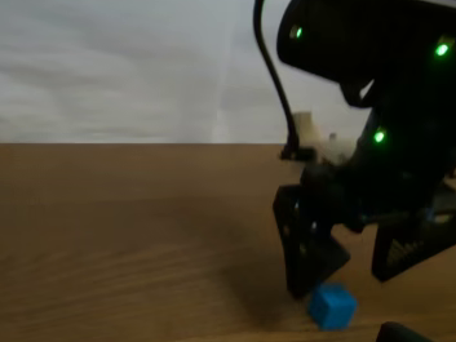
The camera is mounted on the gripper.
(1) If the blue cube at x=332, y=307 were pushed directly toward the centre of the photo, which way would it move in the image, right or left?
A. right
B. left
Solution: B
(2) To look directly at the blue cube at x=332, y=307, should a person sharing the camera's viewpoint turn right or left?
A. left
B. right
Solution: B
